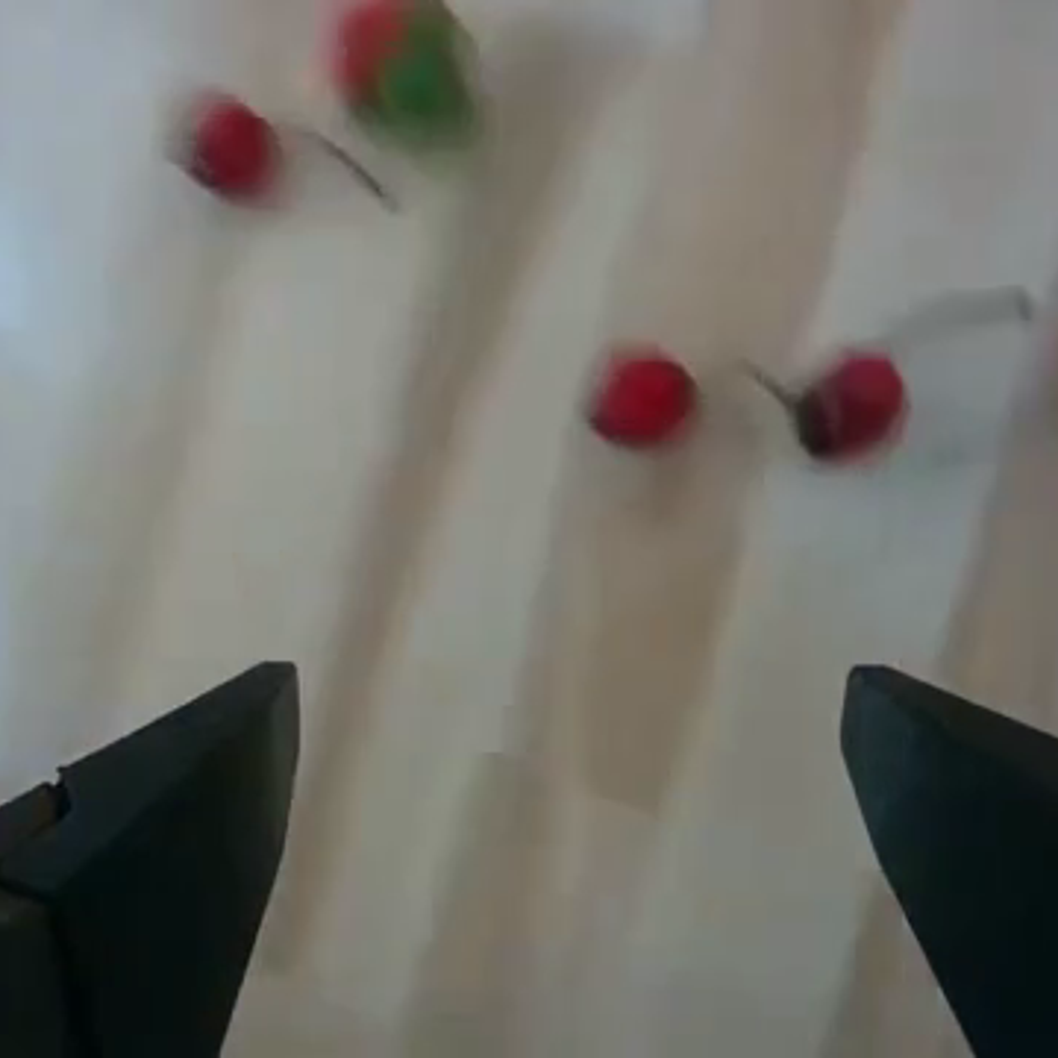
### In the real world, how wide is the small red cherry at <645, 392> (centimetres)? Return JSON.
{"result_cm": 2.0}

